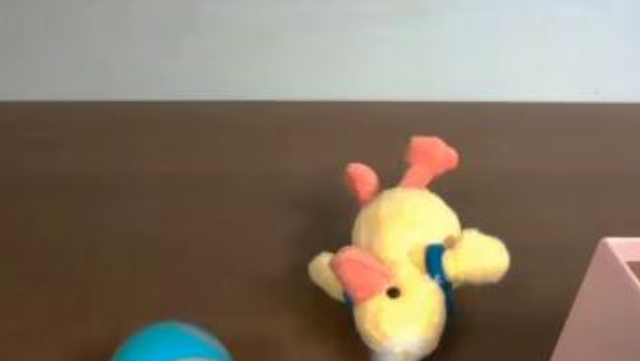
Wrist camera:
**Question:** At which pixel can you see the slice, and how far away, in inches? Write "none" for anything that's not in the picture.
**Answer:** none

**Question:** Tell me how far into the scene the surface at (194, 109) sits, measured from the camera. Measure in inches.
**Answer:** 23.3

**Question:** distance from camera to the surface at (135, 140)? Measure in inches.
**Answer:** 20.7

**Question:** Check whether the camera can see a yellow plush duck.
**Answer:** Yes

